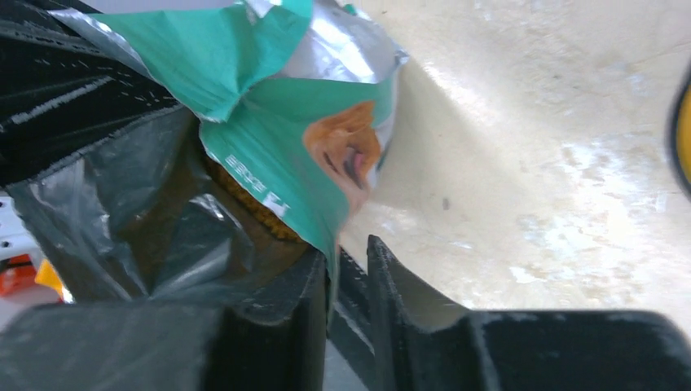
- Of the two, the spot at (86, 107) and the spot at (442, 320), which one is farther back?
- the spot at (86, 107)
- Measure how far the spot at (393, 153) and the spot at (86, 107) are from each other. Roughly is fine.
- 14 inches
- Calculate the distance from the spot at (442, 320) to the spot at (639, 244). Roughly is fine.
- 14 inches
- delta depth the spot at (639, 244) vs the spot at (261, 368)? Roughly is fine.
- 11 inches
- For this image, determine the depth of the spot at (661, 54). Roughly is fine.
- 12 inches
